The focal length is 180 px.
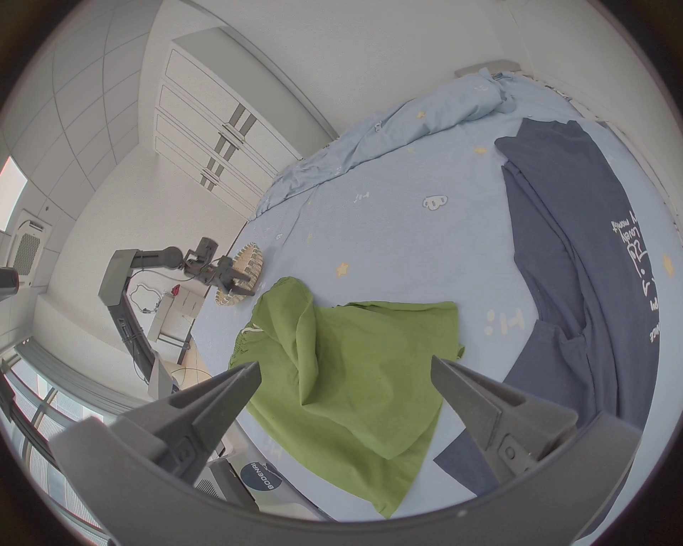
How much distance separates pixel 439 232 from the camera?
0.291 meters

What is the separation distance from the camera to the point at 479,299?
20.5cm

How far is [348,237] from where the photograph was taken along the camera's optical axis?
44.1 cm

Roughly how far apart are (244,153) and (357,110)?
1046 millimetres

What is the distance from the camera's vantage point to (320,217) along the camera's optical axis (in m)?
0.592

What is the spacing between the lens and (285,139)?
116.3cm

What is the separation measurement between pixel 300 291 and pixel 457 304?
12.19 inches

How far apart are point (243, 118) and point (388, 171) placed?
1.339m

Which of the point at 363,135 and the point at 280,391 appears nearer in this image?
the point at 280,391

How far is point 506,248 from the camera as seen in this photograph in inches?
8.19

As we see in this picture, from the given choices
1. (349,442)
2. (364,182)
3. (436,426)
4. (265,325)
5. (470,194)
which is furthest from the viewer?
(364,182)

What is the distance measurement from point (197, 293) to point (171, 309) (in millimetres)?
535

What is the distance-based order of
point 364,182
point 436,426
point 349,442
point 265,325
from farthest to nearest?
point 364,182 → point 265,325 → point 349,442 → point 436,426

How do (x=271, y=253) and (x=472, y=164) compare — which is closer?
(x=472, y=164)

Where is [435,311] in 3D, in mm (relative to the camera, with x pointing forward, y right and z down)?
(226, 125, 51)

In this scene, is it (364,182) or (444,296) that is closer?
(444,296)

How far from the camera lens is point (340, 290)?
37.0 cm

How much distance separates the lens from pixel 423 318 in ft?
0.748

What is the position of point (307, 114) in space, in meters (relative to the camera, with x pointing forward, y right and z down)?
(1.306, -0.298, -1.406)

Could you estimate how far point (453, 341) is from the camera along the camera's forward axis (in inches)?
7.32

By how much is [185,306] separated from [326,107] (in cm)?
343.3

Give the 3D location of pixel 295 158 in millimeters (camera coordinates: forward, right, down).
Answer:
(1311, -367, -926)

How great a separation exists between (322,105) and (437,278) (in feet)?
5.929
